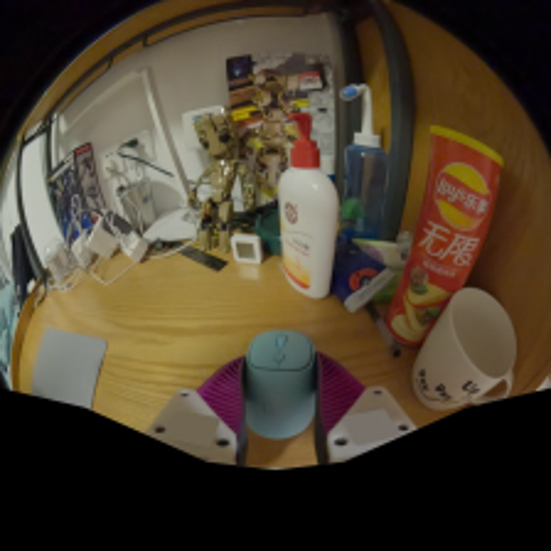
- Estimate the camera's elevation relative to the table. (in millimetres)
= 198
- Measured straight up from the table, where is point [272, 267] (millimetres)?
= 0
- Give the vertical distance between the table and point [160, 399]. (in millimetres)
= 0
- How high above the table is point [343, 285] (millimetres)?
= 20
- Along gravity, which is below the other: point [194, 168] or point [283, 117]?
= point [194, 168]
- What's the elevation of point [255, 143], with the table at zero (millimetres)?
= 159
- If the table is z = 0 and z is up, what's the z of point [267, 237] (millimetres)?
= 33
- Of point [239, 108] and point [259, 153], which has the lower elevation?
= point [259, 153]
